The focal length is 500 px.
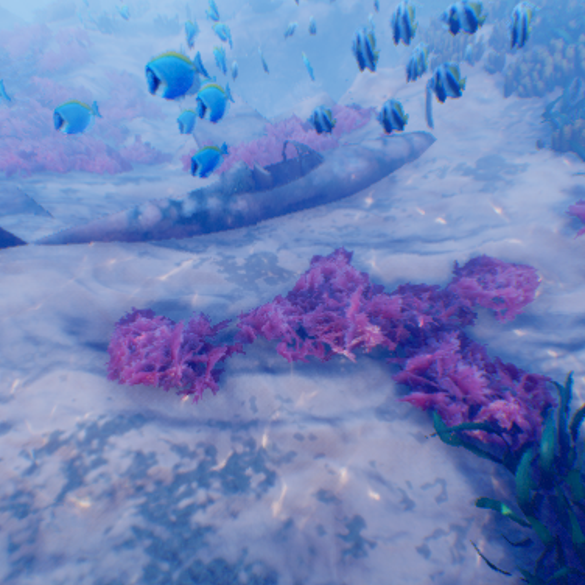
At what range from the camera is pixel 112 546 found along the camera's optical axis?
14.5 ft

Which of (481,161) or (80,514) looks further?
(481,161)

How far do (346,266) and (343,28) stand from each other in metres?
17.2

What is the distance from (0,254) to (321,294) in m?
4.95

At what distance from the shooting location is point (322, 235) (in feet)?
29.8

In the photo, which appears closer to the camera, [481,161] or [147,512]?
[147,512]

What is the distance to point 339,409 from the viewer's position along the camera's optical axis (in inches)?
231

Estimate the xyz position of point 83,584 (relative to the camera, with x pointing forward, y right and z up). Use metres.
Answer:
(4.16, -1.87, -2.61)

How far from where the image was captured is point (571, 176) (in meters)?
9.54

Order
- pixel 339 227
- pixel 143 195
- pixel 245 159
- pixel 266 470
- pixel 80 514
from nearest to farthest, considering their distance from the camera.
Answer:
pixel 80 514 < pixel 266 470 < pixel 339 227 < pixel 143 195 < pixel 245 159

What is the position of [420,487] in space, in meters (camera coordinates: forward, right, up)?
(5.14, 1.28, -2.00)

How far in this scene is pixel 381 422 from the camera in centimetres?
577

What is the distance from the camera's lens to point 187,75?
5.26 metres

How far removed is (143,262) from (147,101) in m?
13.5

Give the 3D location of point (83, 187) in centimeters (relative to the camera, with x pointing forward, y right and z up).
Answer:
(1059, -460, 228)

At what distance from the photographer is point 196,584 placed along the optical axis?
4295 millimetres

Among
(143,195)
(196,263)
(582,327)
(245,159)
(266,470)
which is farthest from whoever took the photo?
(245,159)

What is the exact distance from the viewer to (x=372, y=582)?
4410 millimetres

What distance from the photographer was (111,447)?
5155mm

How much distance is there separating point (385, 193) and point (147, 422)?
679cm

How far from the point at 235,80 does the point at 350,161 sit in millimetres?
15692

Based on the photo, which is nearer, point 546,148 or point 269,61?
point 546,148

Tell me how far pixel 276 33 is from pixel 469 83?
1210cm
